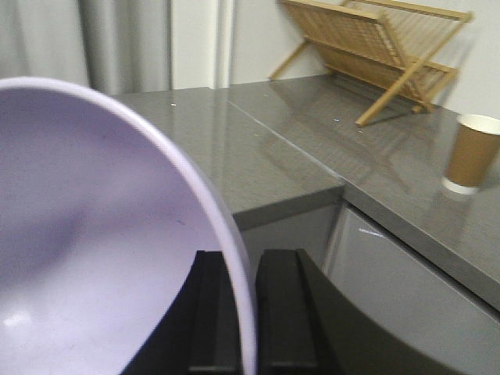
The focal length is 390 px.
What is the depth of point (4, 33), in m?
0.90
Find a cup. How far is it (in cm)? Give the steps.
Location: (476, 146)
Edge pixels: (463, 194), (482, 116)
Apparent size = √((482 - 463)² + (194 - 116)²) = 80 px
Actual size ≈ 15.0 cm
Depth = focal length · actual size / apparent size = 390 · 15.0 / 80 = 73.1 cm
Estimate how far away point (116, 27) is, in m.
1.01
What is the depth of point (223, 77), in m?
1.21
